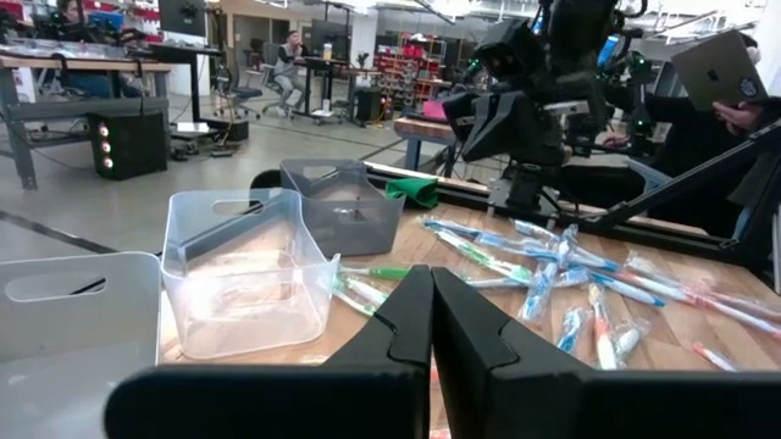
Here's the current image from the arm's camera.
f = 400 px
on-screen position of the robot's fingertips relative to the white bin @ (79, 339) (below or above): above
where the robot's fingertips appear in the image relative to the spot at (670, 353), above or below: above
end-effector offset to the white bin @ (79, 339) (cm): left 25.4 / down 13.4 / forward 15.7
